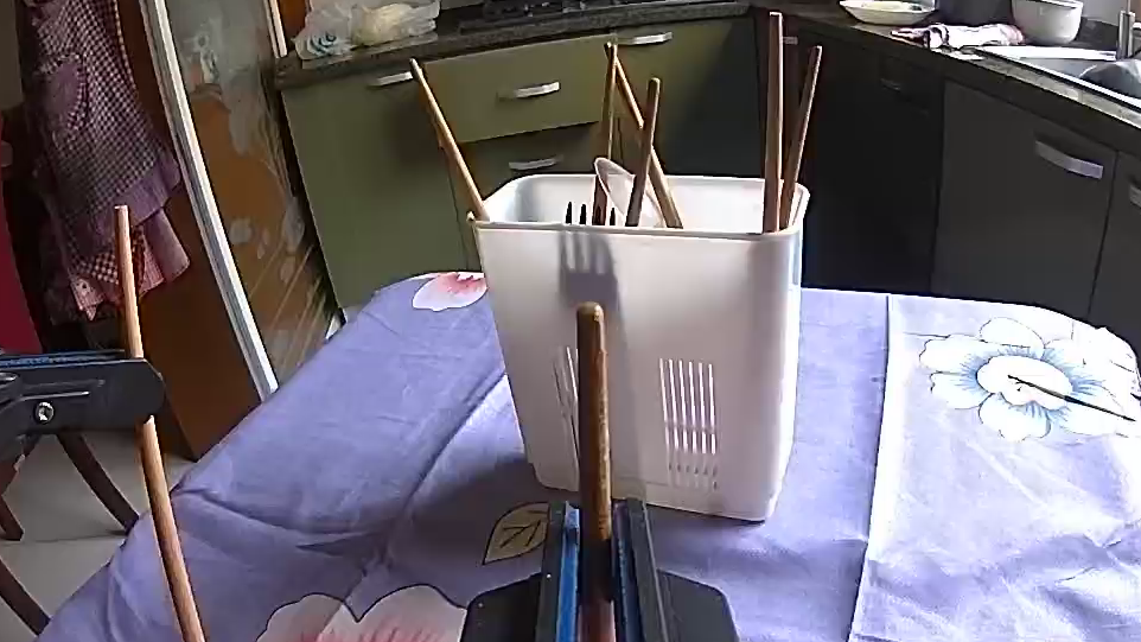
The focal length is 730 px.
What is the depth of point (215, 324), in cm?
142.3
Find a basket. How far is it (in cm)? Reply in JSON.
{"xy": [705, 302], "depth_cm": 29.4}
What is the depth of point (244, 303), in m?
1.399
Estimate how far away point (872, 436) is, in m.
0.396
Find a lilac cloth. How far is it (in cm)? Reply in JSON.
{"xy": [975, 532], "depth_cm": 32.2}
